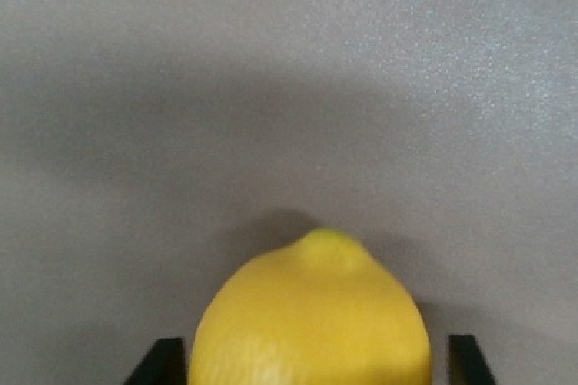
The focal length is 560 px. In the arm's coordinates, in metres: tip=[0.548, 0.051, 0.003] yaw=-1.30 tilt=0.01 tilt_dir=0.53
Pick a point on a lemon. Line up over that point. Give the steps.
Lemon: pixel (311, 375)
Spot straight below the gripper: (316, 355)
Gap right in the image ≈ 0.002 m
Gap up in the image ≈ 0.016 m (measured in the arm's xy plane; from this camera angle, the point appears below the landing spot)
Image right, in the arm's axes = (cos(yaw), sin(yaw)) = (cos(-1.30), sin(-1.30)) = (0.267, -0.964)
Image up, in the arm's axes = (-sin(yaw), cos(yaw)) = (0.964, 0.267)
Move = gap right × image right + gap up × image up = 0.002 × (0.267, -0.964) + 0.016 × (0.964, 0.267) = (0.016, 0.002) m
Target = tip + move = (0.548, 0.051) + (0.016, 0.002) = (0.564, 0.053) m
Distance to move = √(0.016² + 0.002²) = 0.016 m
Lined up to begin with (within 0.02 m)? 0.016 < 0.02, so yes
